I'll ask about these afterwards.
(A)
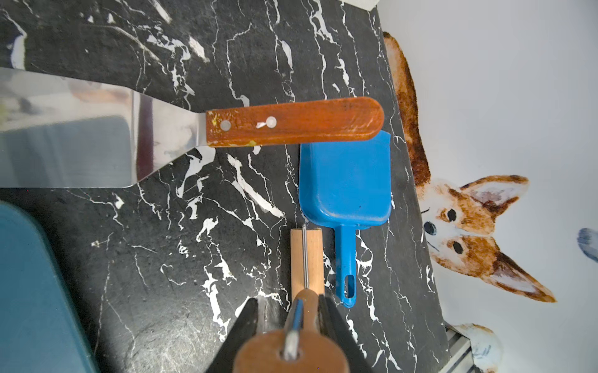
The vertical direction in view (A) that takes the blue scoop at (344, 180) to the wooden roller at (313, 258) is down.
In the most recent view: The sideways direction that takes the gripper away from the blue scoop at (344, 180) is left.
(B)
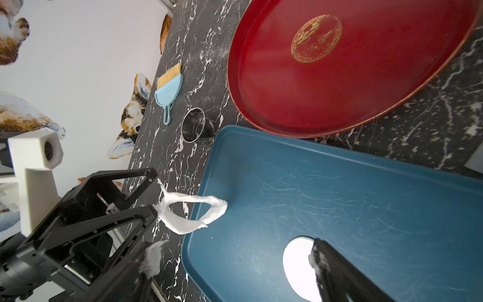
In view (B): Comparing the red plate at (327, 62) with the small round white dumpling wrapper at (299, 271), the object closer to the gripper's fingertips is the small round white dumpling wrapper.
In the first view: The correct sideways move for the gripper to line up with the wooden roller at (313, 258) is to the right.
